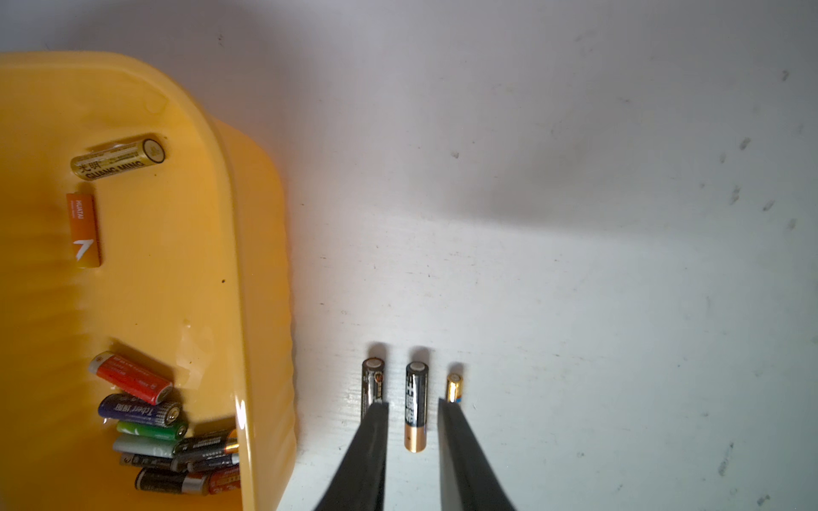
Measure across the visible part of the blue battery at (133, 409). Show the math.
Real size: about 4.9 cm
Opposite edges: (100, 404), (178, 416)
Size in the image = sqrt((178 - 100)^2 + (416 - 404)^2) = 79 px
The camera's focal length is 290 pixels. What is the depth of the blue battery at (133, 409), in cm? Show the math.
Depth = focal length * real size / size in the image = 290 * 4.9 / 79 = 18.0 cm
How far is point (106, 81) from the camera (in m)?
0.116
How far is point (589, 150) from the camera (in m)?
0.155
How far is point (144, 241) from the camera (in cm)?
17.8
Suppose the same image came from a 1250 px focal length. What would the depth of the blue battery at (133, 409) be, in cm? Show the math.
Depth = focal length * real size / size in the image = 1250 * 4.9 / 79 = 77.5 cm
